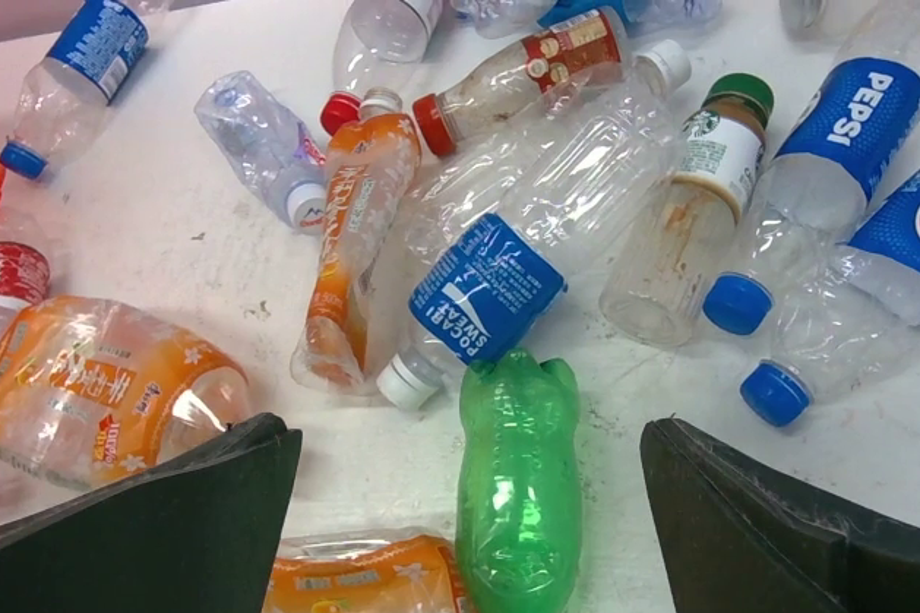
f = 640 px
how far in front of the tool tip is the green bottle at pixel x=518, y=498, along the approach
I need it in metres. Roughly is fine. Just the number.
0.05
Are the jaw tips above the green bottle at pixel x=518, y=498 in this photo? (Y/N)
Y
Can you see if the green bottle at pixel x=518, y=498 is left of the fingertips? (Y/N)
N
